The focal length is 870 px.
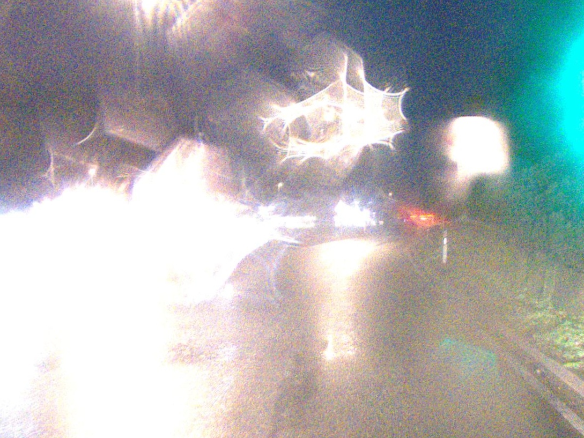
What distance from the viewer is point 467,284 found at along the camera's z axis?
737 inches

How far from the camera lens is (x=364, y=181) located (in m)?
68.8

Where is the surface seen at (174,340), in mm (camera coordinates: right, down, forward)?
(-1470, 1462, 11144)

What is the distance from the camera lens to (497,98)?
22.2 m

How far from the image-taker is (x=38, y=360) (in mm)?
9770

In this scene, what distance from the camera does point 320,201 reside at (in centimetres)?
6902

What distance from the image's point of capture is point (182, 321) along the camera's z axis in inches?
520

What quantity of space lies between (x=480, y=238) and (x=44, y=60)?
11467 millimetres

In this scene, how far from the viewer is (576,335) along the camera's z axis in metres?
9.74

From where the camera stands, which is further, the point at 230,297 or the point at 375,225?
the point at 375,225

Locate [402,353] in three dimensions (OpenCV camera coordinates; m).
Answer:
(1.28, 1.49, 9.98)

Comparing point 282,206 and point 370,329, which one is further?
point 282,206

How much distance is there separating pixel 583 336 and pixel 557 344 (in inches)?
11.8

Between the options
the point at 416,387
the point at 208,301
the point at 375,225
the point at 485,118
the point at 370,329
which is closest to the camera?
the point at 416,387

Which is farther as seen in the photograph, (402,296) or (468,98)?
(468,98)

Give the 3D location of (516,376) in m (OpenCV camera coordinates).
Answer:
(2.19, 1.47, 8.33)

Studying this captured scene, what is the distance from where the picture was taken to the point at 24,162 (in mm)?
18077

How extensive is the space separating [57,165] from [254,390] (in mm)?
11471

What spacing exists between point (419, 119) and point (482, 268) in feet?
13.6

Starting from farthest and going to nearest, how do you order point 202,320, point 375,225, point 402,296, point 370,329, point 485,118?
point 375,225 → point 485,118 → point 402,296 → point 202,320 → point 370,329

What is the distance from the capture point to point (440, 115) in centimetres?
2245

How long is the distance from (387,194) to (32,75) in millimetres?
52177

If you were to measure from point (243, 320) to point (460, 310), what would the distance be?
3976mm
